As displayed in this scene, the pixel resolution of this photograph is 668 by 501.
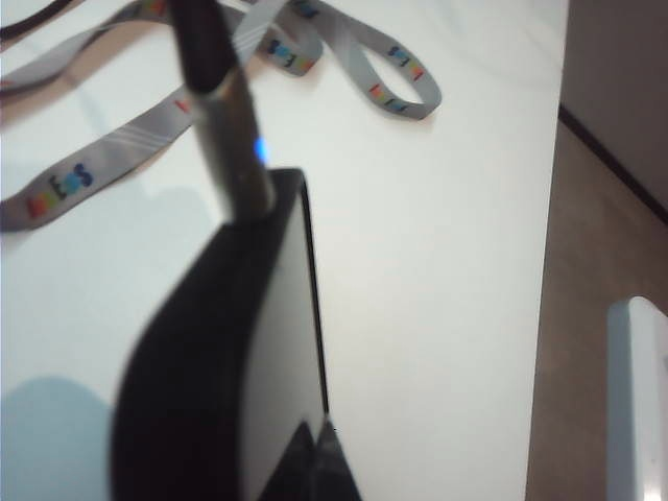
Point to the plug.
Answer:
[236, 141]

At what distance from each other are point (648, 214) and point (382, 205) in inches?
110.79

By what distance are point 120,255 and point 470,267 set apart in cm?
18.9

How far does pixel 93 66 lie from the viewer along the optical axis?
190 millimetres

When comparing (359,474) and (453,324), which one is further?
(453,324)

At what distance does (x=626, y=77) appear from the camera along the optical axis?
216.0 centimetres

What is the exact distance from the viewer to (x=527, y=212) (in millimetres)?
340

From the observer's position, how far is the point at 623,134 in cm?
234.9

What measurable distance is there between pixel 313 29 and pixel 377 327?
0.568 ft

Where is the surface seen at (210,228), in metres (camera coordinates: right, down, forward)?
(-0.054, -0.010, 0.193)

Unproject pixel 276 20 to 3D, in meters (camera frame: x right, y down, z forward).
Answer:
(-0.036, -0.124, 0.255)

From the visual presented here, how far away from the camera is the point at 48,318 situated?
0.149 metres

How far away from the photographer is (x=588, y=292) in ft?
6.183

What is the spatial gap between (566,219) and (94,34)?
6.885 ft

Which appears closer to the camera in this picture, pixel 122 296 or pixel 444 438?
pixel 122 296

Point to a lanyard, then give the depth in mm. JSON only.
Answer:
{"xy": [313, 57], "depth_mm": 266}

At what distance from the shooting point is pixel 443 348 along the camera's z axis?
0.796 feet

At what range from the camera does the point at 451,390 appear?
0.235 metres

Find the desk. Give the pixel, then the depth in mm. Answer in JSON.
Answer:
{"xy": [438, 293], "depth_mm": 255}

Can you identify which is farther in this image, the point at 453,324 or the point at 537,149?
the point at 537,149
